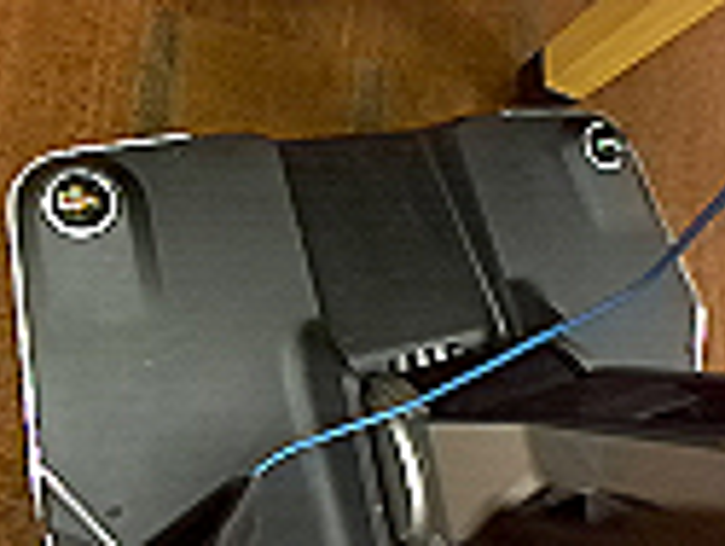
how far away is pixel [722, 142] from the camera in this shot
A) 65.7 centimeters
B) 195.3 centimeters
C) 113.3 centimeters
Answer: C
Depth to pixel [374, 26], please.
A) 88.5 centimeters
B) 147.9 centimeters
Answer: A
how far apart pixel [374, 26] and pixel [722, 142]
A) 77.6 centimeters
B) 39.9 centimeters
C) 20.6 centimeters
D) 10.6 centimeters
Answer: A
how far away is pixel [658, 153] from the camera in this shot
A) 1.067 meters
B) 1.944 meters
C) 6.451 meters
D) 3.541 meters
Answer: A
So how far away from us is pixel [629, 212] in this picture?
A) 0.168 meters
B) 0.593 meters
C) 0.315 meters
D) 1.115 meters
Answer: B
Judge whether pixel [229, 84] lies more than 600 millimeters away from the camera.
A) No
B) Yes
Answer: B
